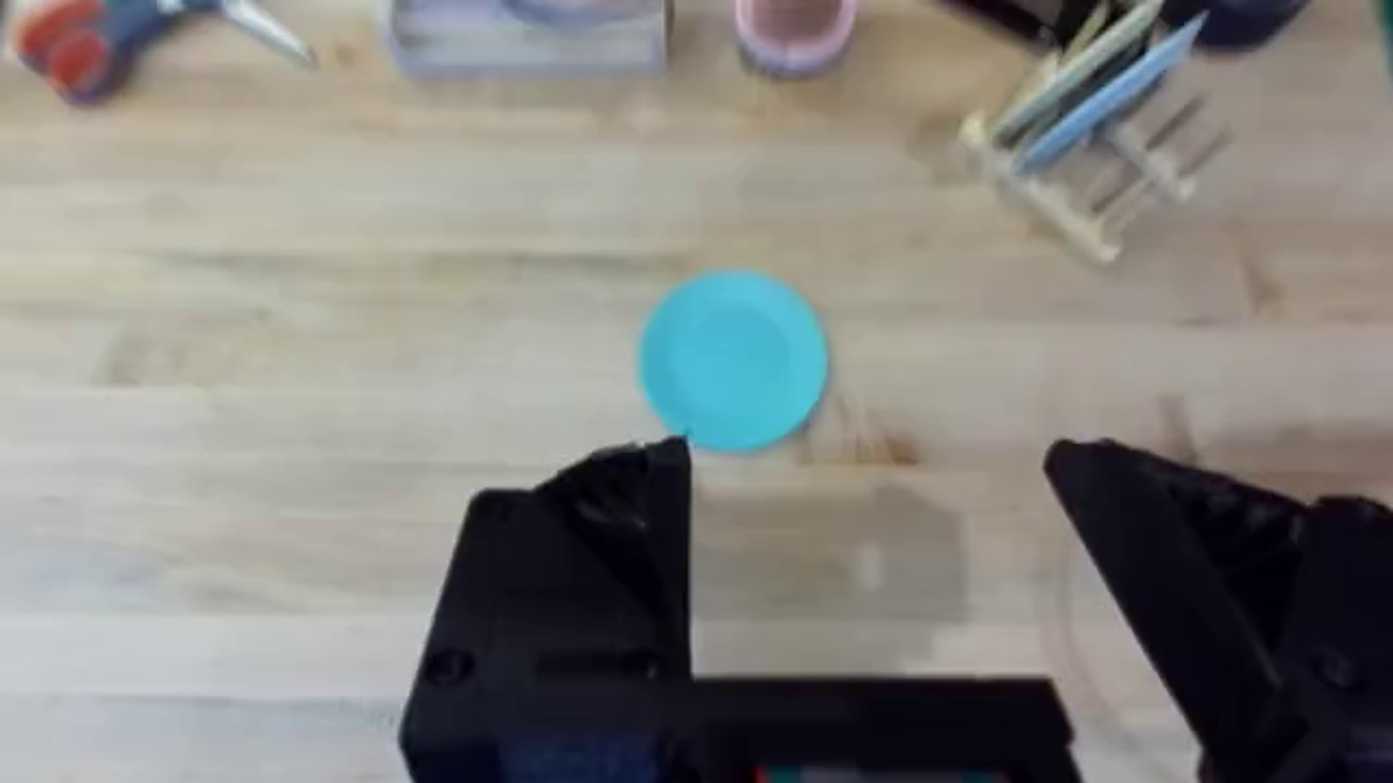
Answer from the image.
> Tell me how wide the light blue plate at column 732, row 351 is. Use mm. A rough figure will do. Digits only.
113
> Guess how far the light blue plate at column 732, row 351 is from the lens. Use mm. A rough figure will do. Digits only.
489
